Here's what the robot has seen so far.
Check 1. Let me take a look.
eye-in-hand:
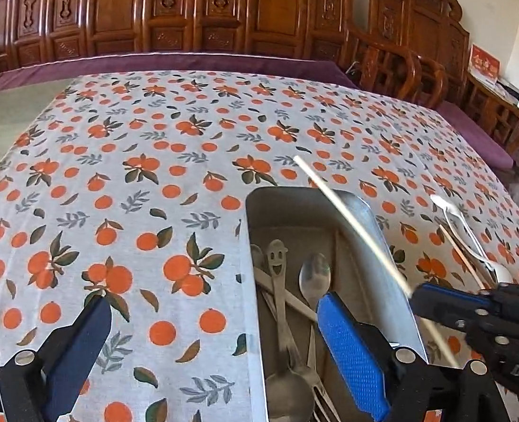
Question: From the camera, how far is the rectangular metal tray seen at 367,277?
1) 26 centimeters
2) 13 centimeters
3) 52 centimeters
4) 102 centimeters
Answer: 1)

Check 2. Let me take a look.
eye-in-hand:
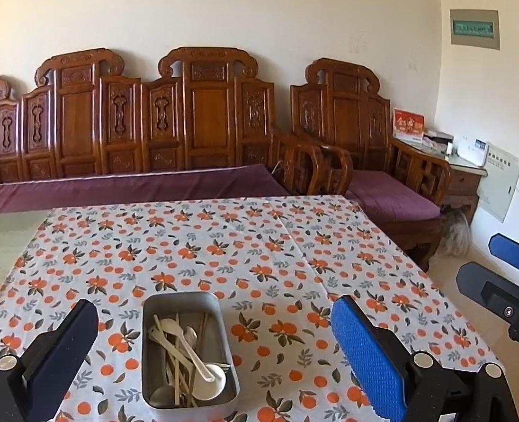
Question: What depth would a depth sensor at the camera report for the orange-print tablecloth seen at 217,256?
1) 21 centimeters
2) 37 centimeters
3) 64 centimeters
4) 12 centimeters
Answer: 3)

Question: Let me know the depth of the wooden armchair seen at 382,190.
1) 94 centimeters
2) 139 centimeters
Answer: 2)

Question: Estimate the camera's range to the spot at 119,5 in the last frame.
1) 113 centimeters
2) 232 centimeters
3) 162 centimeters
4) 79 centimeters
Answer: 1)

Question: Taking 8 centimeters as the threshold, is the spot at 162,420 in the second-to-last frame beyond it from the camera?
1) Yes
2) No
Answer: 1)

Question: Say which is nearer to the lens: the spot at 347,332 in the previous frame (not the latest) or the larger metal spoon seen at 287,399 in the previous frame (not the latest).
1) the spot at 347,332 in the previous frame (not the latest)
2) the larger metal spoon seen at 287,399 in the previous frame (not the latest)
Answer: 1)

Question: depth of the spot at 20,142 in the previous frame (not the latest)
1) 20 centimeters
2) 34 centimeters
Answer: 2)

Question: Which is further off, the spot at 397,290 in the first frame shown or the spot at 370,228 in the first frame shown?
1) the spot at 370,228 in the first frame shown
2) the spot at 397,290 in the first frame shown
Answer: 1)

